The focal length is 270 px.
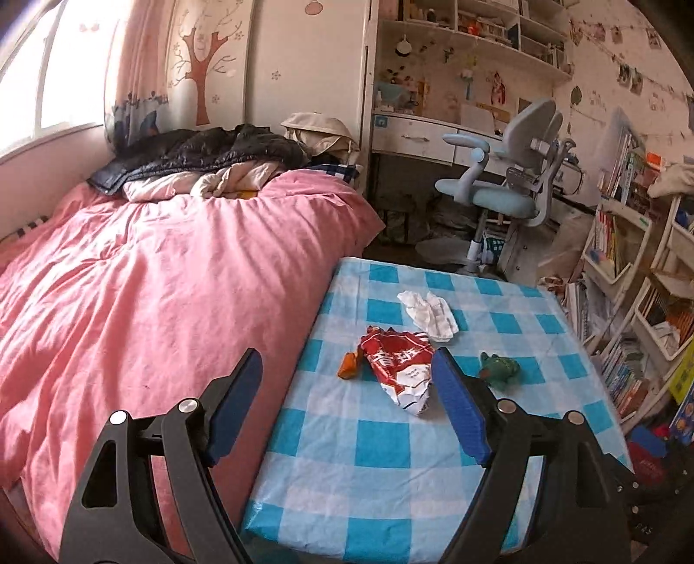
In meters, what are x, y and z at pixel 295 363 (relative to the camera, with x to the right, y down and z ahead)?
(-0.060, 0.099, 0.311)

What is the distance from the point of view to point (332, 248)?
0.542 m

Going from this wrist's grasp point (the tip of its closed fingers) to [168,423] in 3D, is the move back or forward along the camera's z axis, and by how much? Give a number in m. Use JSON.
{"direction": "back", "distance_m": 0.069}

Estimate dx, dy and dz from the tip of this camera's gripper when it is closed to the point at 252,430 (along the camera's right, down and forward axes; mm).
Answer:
(-89, 107, 87)

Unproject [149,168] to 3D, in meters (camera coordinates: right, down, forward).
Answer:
(-0.720, -0.417, 0.724)

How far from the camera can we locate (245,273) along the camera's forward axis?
1.253ft

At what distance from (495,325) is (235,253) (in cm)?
46.4

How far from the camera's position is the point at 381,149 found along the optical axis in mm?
1189

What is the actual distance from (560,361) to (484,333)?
15.6 centimetres

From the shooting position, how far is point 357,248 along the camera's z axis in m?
0.689

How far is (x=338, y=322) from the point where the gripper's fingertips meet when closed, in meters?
0.258

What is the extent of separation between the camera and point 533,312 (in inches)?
17.02

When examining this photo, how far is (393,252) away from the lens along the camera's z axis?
1545mm

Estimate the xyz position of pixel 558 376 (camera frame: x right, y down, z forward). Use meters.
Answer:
(0.335, 0.147, 0.299)

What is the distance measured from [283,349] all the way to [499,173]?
1351 mm

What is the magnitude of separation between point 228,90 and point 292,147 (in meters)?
0.704

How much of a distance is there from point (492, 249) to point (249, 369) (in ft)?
5.529

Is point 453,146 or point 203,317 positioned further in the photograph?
point 453,146

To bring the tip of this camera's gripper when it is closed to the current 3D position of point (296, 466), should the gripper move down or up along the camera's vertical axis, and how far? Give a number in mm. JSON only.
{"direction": "down", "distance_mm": 139}

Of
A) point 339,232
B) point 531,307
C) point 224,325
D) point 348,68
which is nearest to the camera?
point 224,325

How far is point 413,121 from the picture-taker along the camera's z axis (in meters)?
1.084

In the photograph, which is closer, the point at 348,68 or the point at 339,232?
the point at 339,232

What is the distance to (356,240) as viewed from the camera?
0.679 m

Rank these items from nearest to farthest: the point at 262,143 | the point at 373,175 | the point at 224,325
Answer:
the point at 224,325 → the point at 262,143 → the point at 373,175

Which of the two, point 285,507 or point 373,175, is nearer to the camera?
point 285,507

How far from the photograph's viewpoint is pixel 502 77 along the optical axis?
115.7 centimetres

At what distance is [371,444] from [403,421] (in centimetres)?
4.5
